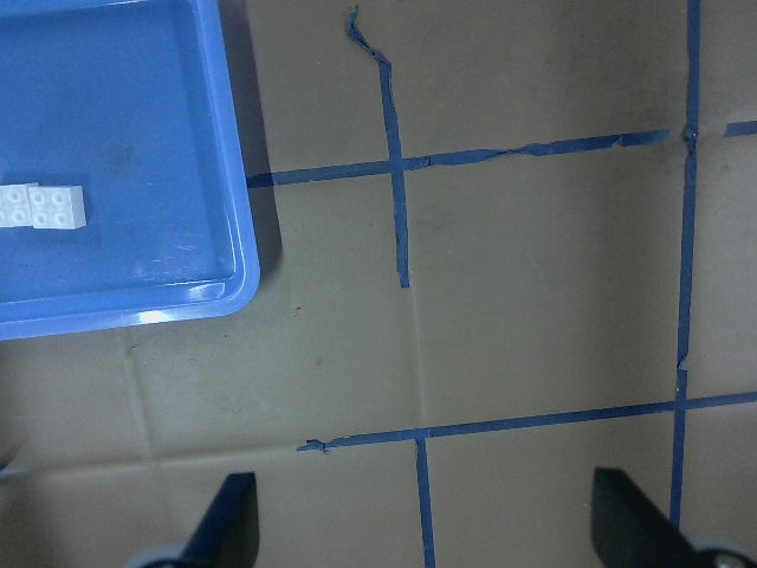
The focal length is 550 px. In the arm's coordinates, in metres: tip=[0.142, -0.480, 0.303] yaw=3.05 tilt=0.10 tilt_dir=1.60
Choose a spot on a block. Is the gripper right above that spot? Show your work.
Block: pixel (56, 206)
Spot straight below the gripper: (391, 283)
Gap right in the picture ≈ -0.259 m
Gap up in the picture ≈ 0.071 m
Picture right, in the arm's axes = (cos(yaw), sin(yaw)) = (cos(3.05), sin(3.05)) = (-0.996, 0.091)
Picture up, in the arm's axes = (-sin(yaw), cos(yaw)) = (-0.091, -0.996)
Move = gap right × picture right + gap up × picture up = -0.259 × (-0.996, 0.091) + 0.071 × (-0.091, -0.996) = (0.252, -0.094) m
Target = tip + move = (0.142, -0.480) + (0.252, -0.094) = (0.394, -0.574) m
Distance to move = √(0.252² + (-0.094)²) = 0.269 m
Lined up (within 0.02 m)? 0.269 ≥ 0.02, so no
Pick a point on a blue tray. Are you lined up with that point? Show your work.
Blue tray: pixel (116, 107)
Spot straight below the gripper: (391, 283)
Gap right in the picture ≈ -0.211 m
Gap up in the picture ≈ 0.145 m
Picture right, in the arm's axes = (cos(yaw), sin(yaw)) = (cos(3.05), sin(3.05)) = (-0.996, 0.091)
Picture up, in the arm's axes = (-sin(yaw), cos(yaw)) = (-0.091, -0.996)
Move = gap right × picture right + gap up × picture up = -0.211 × (-0.996, 0.091) + 0.145 × (-0.091, -0.996) = (0.197, -0.164) m
Target = tip + move = (0.142, -0.480) + (0.197, -0.164) = (0.339, -0.644) m
Distance to move = √(0.197² + (-0.164)²) = 0.256 m
Lined up (within 0.02 m)? 0.256 ≥ 0.02, so no
